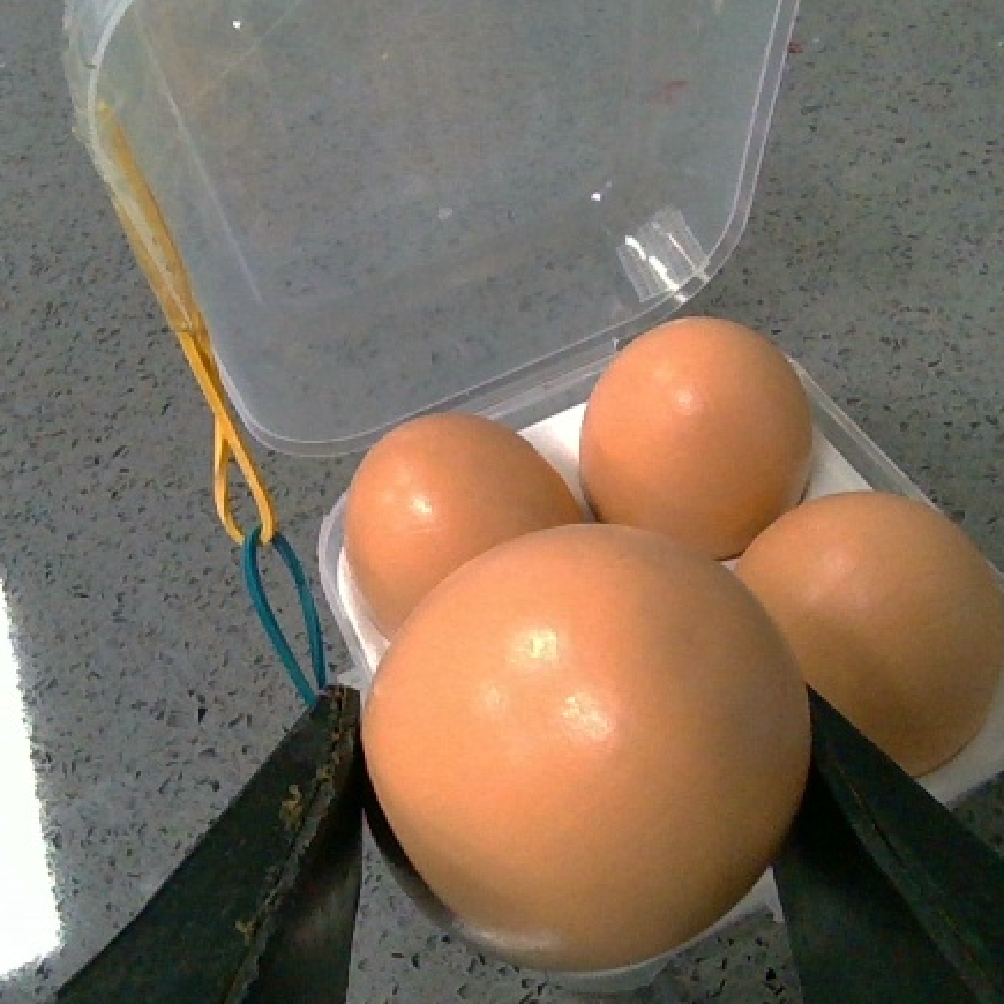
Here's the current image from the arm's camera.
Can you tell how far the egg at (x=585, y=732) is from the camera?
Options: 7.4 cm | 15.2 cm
7.4 cm
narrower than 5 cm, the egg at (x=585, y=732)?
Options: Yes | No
Yes
